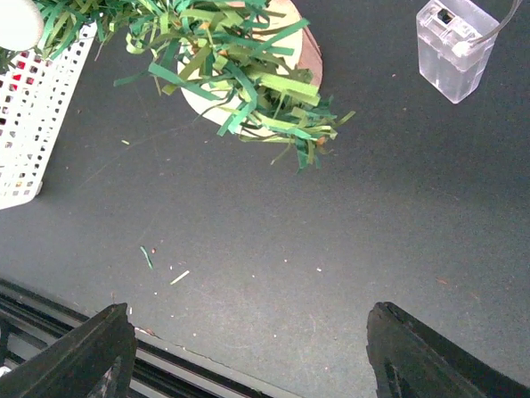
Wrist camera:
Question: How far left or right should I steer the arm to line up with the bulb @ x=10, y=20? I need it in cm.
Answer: left: 6.5 centimetres

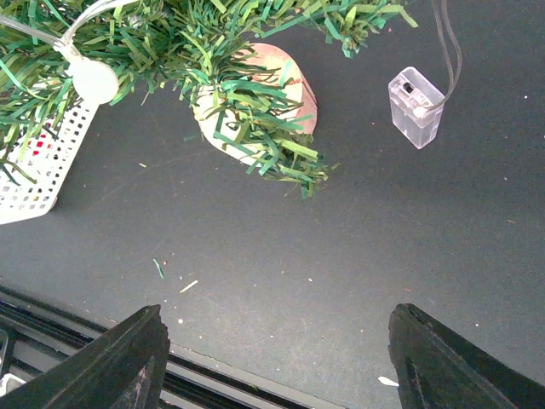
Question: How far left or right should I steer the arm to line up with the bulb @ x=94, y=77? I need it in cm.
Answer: left: 6.7 centimetres

